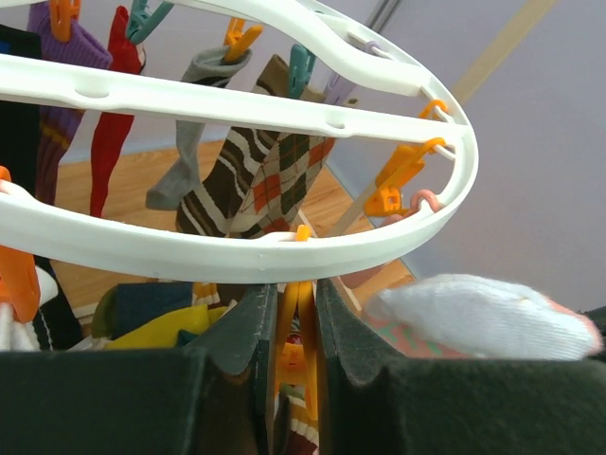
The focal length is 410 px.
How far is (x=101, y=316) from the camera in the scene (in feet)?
1.351

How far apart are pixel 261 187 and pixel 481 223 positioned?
0.562 m

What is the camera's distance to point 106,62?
1.009 ft

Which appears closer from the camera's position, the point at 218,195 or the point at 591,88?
the point at 218,195

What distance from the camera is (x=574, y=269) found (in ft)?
2.354

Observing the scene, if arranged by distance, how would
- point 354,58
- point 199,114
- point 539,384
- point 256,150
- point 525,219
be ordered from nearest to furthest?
point 539,384, point 199,114, point 354,58, point 256,150, point 525,219

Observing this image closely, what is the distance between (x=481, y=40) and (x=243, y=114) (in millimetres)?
713

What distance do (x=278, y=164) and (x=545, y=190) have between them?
544 millimetres

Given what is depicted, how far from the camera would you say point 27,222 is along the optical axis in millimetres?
97

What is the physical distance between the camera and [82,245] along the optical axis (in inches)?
3.87

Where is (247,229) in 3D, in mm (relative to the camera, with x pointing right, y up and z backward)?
(-61, -3, -452)

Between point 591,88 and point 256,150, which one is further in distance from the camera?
point 591,88

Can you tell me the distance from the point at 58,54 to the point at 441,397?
1.223 ft

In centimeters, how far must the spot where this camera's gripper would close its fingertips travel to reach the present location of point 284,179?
28.2

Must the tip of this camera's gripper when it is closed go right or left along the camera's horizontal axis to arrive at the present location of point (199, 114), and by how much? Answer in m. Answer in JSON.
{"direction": "left", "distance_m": 0.039}

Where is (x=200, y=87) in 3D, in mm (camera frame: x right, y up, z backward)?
(-42, 56, -165)

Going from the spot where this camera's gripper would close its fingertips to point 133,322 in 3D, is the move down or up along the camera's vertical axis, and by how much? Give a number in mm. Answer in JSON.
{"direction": "down", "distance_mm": 76}

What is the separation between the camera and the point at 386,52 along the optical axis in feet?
0.922

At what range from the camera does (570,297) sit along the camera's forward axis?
733 millimetres

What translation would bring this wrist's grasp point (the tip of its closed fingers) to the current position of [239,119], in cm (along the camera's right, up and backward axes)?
(-2.5, 6.5, -2.2)

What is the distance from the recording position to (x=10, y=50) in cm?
28.5

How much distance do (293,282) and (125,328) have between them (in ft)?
1.112

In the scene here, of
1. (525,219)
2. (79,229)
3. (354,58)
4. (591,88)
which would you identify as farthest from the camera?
(525,219)

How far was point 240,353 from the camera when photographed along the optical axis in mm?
76

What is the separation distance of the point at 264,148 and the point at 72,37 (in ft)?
0.588

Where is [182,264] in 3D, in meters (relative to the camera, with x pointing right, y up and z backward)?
(-0.032, -0.010, -0.107)

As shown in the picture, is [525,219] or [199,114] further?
[525,219]
